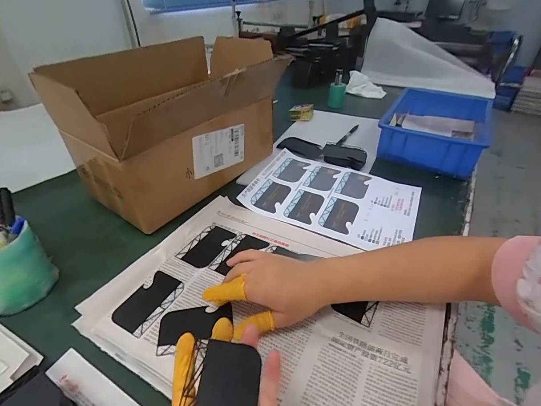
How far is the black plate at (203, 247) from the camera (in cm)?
46.7
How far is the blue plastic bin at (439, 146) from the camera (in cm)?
71.1
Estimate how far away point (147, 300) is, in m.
0.383
